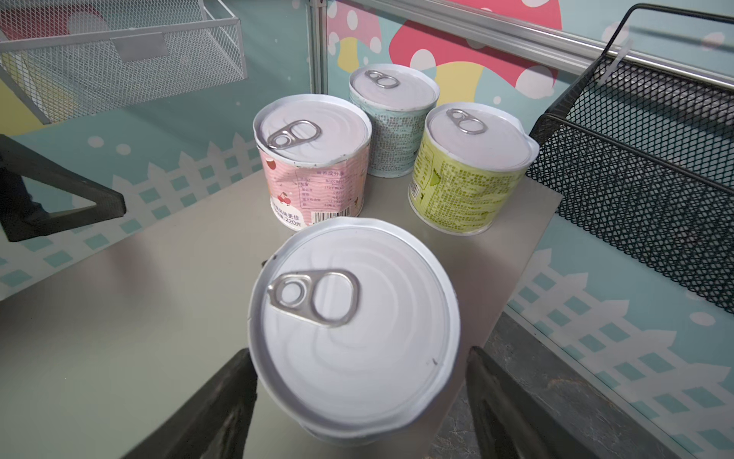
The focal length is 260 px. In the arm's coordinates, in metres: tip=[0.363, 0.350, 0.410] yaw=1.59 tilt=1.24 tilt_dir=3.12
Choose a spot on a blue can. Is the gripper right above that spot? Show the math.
Blue can: pixel (354, 334)
Spot straight below the gripper: (358, 366)
Offset right in the picture ~ -0.003 m
Offset up in the picture ~ 0.006 m
Picture right, in the arm's axes = (cos(yaw), sin(yaw)) = (cos(1.59), sin(1.59)) = (-0.019, 1.000)
Picture up, in the arm's axes = (-sin(yaw), cos(yaw)) = (-1.000, -0.019)
Move = offset right * picture right + offset up * picture up = -0.003 * (-0.019, 1.000) + 0.006 * (-1.000, -0.019) = (-0.006, -0.003) m
Target = tip + move = (0.363, 0.350) + (-0.006, -0.003) = (0.357, 0.347) m
Length of the move = sqrt((-0.006)**2 + (-0.003)**2) = 0.007 m
Lined up (within 0.02 m)? 0.007 < 0.02, so yes
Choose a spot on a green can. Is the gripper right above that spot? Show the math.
Green can: pixel (472, 166)
Spot straight below the gripper: (358, 366)
Offset right in the picture ~ 0.068 m
Offset up in the picture ~ 0.099 m
Picture right, in the arm's axes = (cos(yaw), sin(yaw)) = (cos(1.59), sin(1.59)) = (-0.019, 1.000)
Picture up, in the arm's axes = (-sin(yaw), cos(yaw)) = (-1.000, -0.019)
Move = offset right * picture right + offset up * picture up = 0.068 * (-0.019, 1.000) + 0.099 * (-1.000, -0.019) = (-0.100, 0.066) m
Target = tip + move = (0.363, 0.350) + (-0.100, 0.066) = (0.263, 0.416) m
Length of the move = sqrt((-0.100)**2 + 0.066**2) = 0.120 m
Lined up (within 0.02 m)? 0.120 >= 0.02, so no
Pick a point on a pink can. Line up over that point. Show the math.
Pink can: pixel (314, 159)
Spot straight below the gripper: (358, 366)
Offset right in the picture ~ -0.027 m
Offset up in the picture ~ 0.099 m
Picture right, in the arm's axes = (cos(yaw), sin(yaw)) = (cos(1.59), sin(1.59)) = (-0.019, 1.000)
Picture up, in the arm's axes = (-sin(yaw), cos(yaw)) = (-1.000, -0.019)
Move = offset right * picture right + offset up * picture up = -0.027 * (-0.019, 1.000) + 0.099 * (-1.000, -0.019) = (-0.098, -0.029) m
Target = tip + move = (0.363, 0.350) + (-0.098, -0.029) = (0.265, 0.321) m
Length of the move = sqrt((-0.098)**2 + (-0.029)**2) = 0.102 m
Already lined up (within 0.02 m)? 0.102 >= 0.02, so no
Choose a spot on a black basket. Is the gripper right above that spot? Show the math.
Black basket: pixel (635, 179)
Spot straight below the gripper: (358, 366)
Offset right in the picture ~ 0.216 m
Offset up in the picture ~ 0.127 m
Picture right, in the arm's axes = (cos(yaw), sin(yaw)) = (cos(1.59), sin(1.59)) = (-0.019, 1.000)
Picture up, in the arm's axes = (-sin(yaw), cos(yaw)) = (-1.000, -0.019)
Move = offset right * picture right + offset up * picture up = 0.216 * (-0.019, 1.000) + 0.127 * (-1.000, -0.019) = (-0.131, 0.214) m
Target = tip + move = (0.363, 0.350) + (-0.131, 0.214) = (0.232, 0.564) m
Length of the move = sqrt((-0.131)**2 + 0.214**2) = 0.251 m
Lined up (within 0.02 m)? 0.251 >= 0.02, so no
